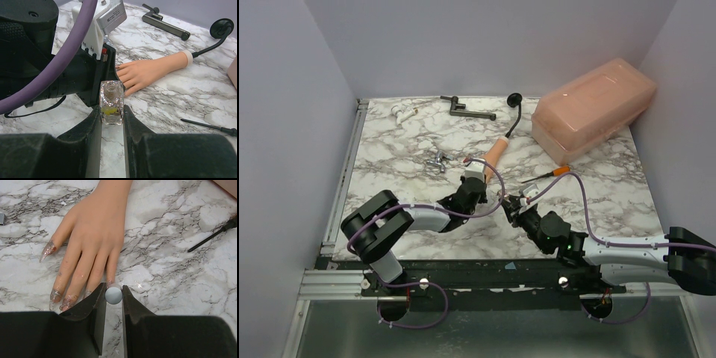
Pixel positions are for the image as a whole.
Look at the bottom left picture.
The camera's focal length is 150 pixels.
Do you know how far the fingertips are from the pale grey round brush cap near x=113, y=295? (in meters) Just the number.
0.024
